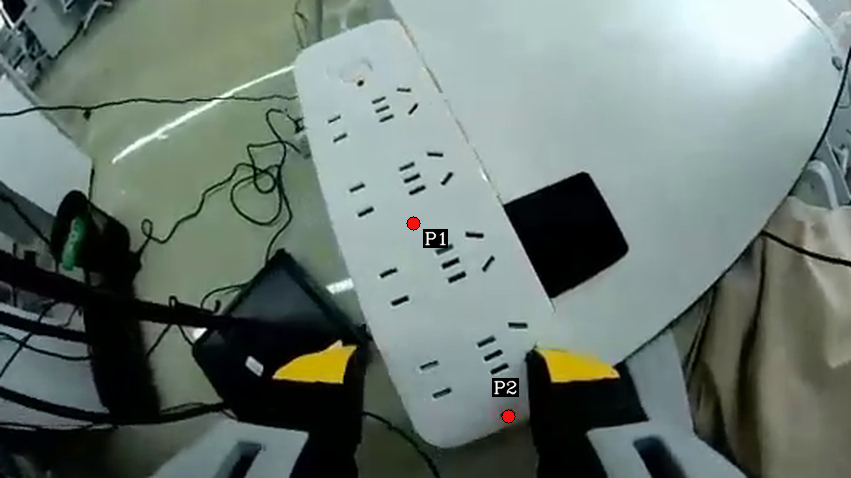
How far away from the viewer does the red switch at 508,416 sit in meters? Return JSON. {"estimate_m": 0.112}
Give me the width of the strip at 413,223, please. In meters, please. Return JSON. {"estimate_m": 0.072}
